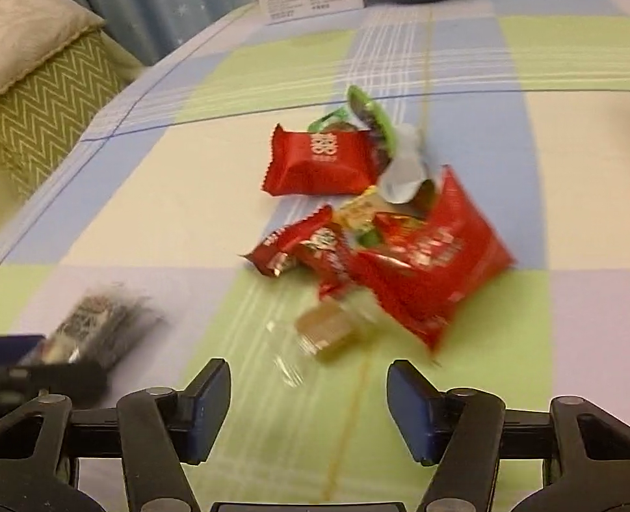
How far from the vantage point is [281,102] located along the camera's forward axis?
0.386m

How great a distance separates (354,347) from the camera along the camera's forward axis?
0.642 ft

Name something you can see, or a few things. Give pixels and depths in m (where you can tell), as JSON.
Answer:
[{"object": "small clear-wrapped brown candy", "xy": [332, 328]}, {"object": "red packets", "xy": [407, 259], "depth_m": 0.171}]

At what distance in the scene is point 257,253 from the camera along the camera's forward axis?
0.236m

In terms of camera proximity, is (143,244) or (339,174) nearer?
(339,174)

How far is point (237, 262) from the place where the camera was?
25.4 cm

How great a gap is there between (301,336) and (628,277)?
0.473 ft

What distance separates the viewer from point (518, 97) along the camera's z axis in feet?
1.006

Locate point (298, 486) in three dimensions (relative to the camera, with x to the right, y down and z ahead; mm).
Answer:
(-6, 80, 156)

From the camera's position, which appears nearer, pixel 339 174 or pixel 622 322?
pixel 622 322

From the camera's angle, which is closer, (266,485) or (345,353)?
(266,485)

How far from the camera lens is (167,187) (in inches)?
13.16

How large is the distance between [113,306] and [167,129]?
24.2 centimetres

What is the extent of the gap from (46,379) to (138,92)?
0.431m

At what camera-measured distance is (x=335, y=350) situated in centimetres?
19.6

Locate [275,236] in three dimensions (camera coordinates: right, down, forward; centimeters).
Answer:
(-1.9, -0.9, 23.2)

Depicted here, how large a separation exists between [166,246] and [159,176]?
8.9 cm

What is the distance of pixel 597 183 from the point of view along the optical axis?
22.7 centimetres
